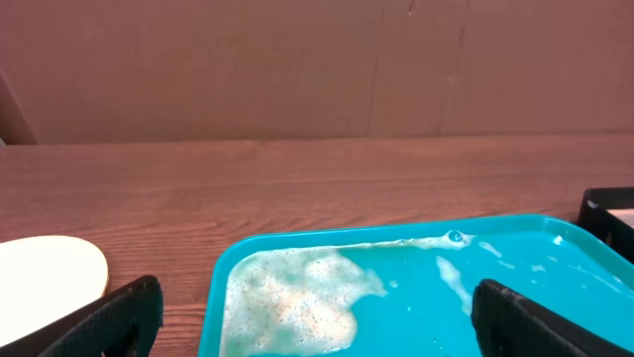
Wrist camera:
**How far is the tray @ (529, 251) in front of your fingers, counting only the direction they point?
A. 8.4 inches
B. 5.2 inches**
A. 8.4 inches

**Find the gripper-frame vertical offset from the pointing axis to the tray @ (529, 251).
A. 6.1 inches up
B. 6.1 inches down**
B. 6.1 inches down

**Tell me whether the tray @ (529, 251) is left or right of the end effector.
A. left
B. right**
B. right

